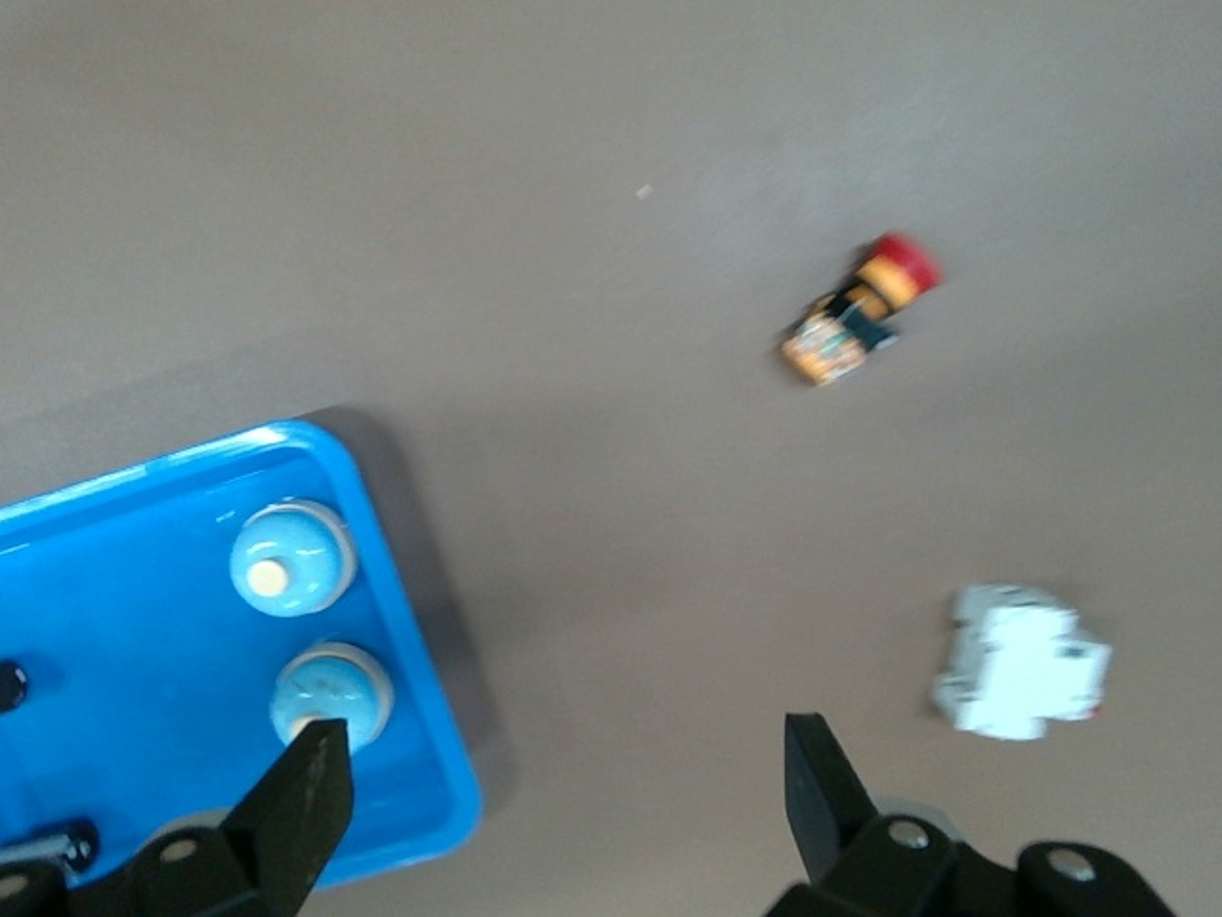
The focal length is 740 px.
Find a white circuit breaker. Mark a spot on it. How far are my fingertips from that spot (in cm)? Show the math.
Where the fingertips would meet: pixel (566, 730), depth: about 16.4 cm
White circuit breaker: pixel (1022, 663), depth: about 39.6 cm
Ahead = object depth - fingertip depth = 39.6 - 16.4 = 23.2 cm
Right of the fingertips: about 23.0 cm
Down from the fingertips: about 4.9 cm
Total distance = sqrt(ahead^2 + right^2 + down^2) = sqrt(23.2^2 + 23.0^2 + 4.9^2) = 33.0 cm
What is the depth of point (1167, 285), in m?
0.389
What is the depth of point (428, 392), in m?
0.400
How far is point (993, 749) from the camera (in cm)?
44.3
